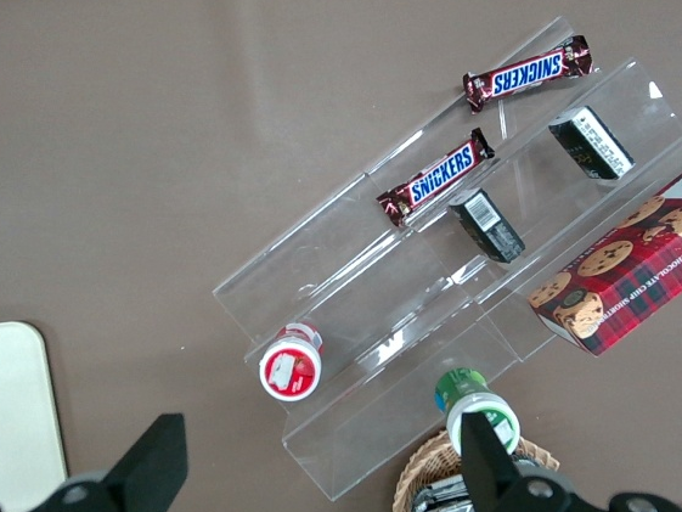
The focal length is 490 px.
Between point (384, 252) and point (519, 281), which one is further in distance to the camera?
point (384, 252)

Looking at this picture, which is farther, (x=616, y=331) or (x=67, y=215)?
(x=67, y=215)

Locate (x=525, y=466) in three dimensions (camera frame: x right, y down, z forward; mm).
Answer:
(219, 249, 569)

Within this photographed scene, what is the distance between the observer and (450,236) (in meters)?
0.592

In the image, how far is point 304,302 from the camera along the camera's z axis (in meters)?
0.593

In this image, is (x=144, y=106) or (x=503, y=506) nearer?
(x=503, y=506)

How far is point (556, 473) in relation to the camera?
582 millimetres

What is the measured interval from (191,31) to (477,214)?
0.396 metres

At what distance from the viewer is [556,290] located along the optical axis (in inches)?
16.09

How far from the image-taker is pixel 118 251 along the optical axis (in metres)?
0.593

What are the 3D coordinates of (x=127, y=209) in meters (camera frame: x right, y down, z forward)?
(-0.255, -0.055, 0.587)

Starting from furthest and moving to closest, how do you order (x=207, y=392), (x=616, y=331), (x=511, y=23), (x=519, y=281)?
(x=207, y=392) > (x=511, y=23) > (x=519, y=281) > (x=616, y=331)

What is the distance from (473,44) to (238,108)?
0.941 feet

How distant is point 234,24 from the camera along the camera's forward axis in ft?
1.850

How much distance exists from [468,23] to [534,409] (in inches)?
18.83

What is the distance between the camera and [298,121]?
0.576 meters

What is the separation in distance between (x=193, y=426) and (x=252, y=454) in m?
0.081

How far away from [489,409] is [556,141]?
348 mm

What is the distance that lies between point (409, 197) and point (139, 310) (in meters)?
0.356

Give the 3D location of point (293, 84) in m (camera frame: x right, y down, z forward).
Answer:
(-0.056, -0.203, 0.571)

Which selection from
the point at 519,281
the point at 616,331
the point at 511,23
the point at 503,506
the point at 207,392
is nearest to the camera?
the point at 503,506

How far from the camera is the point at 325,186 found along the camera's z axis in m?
0.581

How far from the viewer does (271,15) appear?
56.2cm
